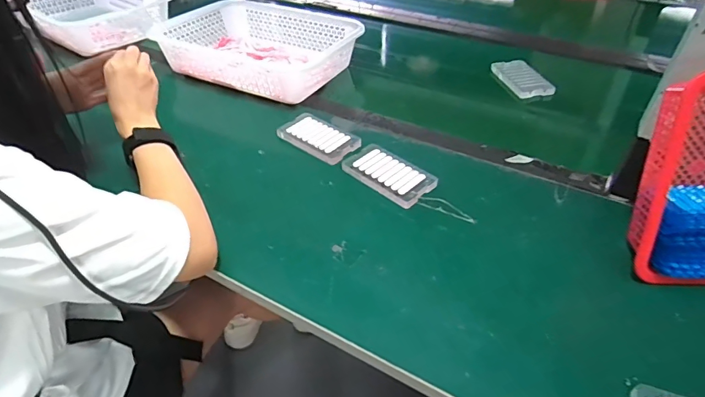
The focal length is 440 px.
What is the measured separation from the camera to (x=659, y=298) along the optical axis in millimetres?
473

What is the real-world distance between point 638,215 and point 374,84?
5.263 ft

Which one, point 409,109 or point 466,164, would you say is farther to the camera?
point 409,109

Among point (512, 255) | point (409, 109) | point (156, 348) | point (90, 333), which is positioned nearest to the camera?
point (512, 255)

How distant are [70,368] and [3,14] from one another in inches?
16.52

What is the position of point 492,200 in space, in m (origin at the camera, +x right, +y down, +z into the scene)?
(0.189, 0.002, 0.594)

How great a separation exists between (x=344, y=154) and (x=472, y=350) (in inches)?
13.34

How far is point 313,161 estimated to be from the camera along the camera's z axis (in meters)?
0.652

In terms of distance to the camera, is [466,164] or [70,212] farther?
[466,164]

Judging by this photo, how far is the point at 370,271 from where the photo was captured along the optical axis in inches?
19.71

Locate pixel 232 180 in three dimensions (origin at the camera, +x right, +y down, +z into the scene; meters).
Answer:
(-0.172, -0.026, 0.624)

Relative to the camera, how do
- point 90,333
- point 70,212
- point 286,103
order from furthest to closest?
point 286,103, point 90,333, point 70,212

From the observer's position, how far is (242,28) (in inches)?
38.51

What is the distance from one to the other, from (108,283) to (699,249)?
1.983 feet

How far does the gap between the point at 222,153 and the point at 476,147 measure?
0.400 metres

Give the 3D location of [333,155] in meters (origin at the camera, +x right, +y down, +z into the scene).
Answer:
(-0.029, -0.065, 0.655)

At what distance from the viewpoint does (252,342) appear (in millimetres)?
1218

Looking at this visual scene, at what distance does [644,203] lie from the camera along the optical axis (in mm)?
492

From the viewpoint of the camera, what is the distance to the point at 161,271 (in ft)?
1.422

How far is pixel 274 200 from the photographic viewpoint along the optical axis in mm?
595

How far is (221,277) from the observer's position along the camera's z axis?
499 millimetres

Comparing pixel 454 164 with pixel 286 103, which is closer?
pixel 454 164

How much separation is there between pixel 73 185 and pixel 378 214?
33.6 centimetres
